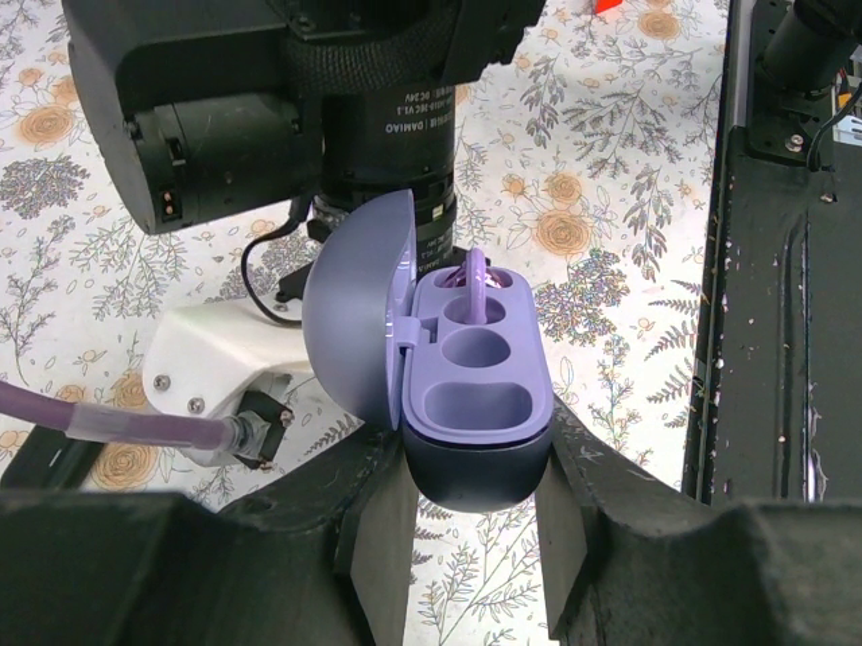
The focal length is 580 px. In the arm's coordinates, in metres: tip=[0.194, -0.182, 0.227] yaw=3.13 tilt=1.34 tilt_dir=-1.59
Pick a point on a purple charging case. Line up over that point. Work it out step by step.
Purple charging case: pixel (433, 373)
Where the gripper would land: (476, 401)
Error right in the picture ≈ -0.009 m
Error up in the picture ≈ -0.010 m (measured in the arm's xy plane; from this camera angle, the point appears above the landing spot)
Picture right, in the arm's axes = (cos(yaw), sin(yaw)) = (cos(3.13), sin(3.13)) = (-1.000, 0.012)
Picture up, in the arm's axes = (-sin(yaw), cos(yaw)) = (-0.012, -1.000)
Move = error right · picture right + error up · picture up = -0.009 · (-1.000, 0.012) + (-0.010) · (-0.012, -1.000) = (0.009, 0.010) m
New position = tip + move = (0.194, -0.182) + (0.009, 0.010) = (0.203, -0.172) m
Distance to move = √(0.009² + 0.010²) = 0.013 m
Lined up before the move (within 0.02 m)? 0.013 < 0.02, so yes
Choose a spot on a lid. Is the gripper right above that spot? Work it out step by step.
Lid: pixel (361, 279)
Where the gripper would land: (476, 401)
Error right in the picture ≈ -0.022 m
Error up in the picture ≈ 0.005 m
Picture right, in the arm's axes = (cos(yaw), sin(yaw)) = (cos(3.13), sin(3.13)) = (-1.000, 0.012)
Picture up, in the arm's axes = (-sin(yaw), cos(yaw)) = (-0.012, -1.000)
Move = error right · picture right + error up · picture up = -0.022 · (-1.000, 0.012) + 0.005 · (-0.012, -1.000) = (0.022, -0.005) m
New position = tip + move = (0.194, -0.182) + (0.022, -0.005) = (0.216, -0.187) m
Distance to move = √(0.022² + (-0.005)²) = 0.023 m
Lined up (within 0.02 m)? 0.023 ≥ 0.02, so no
